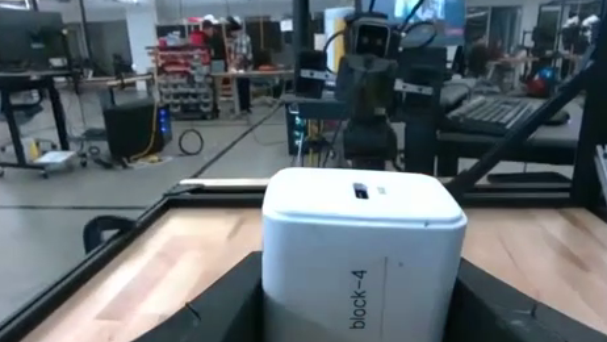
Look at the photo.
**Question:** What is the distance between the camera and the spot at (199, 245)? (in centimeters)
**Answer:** ~62.6 cm

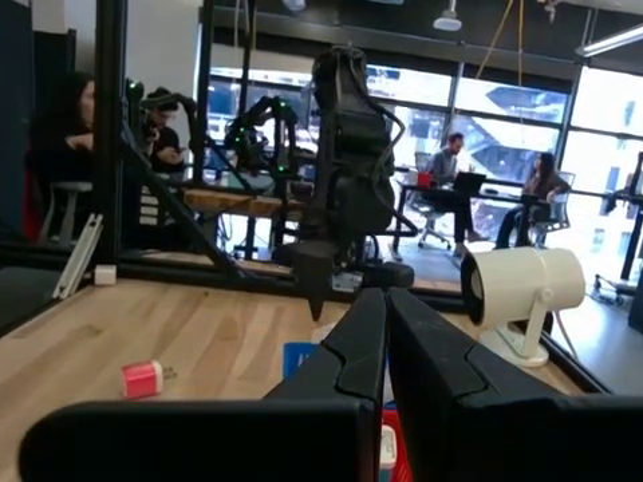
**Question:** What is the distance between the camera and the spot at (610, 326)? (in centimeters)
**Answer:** ~306.0 cm

